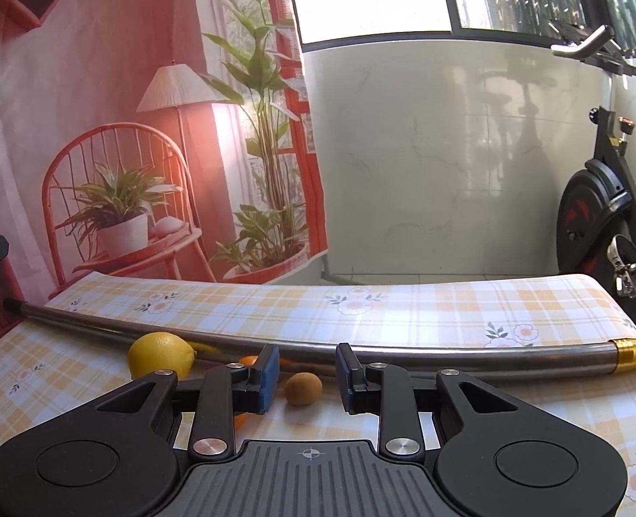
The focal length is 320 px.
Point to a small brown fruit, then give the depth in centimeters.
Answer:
(303, 388), 23.4 centimeters

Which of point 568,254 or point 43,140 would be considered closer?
point 43,140

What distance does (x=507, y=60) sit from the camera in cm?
93.6

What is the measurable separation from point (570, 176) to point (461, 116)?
0.53m

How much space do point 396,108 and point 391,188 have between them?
0.32 m

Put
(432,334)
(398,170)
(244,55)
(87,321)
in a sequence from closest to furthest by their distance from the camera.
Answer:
(432,334) < (87,321) < (244,55) < (398,170)

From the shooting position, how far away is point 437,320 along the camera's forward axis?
0.32 metres

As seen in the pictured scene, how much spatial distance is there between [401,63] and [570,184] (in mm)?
761

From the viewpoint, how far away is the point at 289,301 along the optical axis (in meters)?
0.40

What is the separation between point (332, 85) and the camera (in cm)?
114.9

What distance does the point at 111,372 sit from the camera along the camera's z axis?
0.957ft

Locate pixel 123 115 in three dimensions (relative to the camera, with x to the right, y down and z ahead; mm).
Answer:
(-475, -361, 653)

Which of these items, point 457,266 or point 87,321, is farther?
point 457,266

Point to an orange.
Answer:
(247, 361)

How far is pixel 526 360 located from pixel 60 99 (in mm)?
938

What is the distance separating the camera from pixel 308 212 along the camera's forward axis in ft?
3.82

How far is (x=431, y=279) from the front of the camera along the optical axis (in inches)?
52.78

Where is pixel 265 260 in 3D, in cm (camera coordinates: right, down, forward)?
(-17.1, 0.5, 106.7)

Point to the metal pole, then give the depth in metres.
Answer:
(410,354), 0.237 metres

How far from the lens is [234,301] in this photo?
0.41 meters
